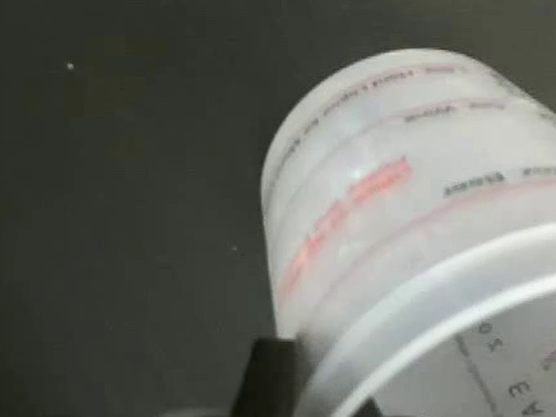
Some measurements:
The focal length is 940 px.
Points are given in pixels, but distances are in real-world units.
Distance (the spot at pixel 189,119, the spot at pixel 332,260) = 9.2 centimetres
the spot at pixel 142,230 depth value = 25.6 centimetres
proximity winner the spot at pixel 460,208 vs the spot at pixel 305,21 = the spot at pixel 460,208
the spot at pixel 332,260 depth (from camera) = 16.6 centimetres
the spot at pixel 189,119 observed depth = 24.6 centimetres
